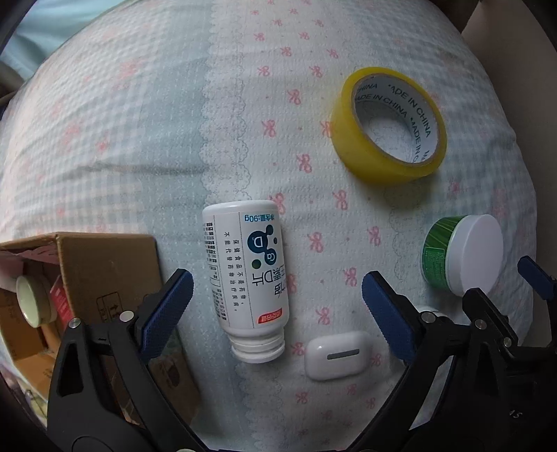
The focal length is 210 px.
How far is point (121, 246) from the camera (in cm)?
10.8
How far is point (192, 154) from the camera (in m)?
0.159
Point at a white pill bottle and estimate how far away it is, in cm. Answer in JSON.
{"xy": [245, 274], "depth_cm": 11.3}
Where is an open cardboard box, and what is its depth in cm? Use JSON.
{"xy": [101, 274], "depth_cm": 8.2}
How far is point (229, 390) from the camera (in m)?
0.145
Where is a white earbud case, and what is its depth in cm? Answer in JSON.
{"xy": [337, 355], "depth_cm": 13.5}
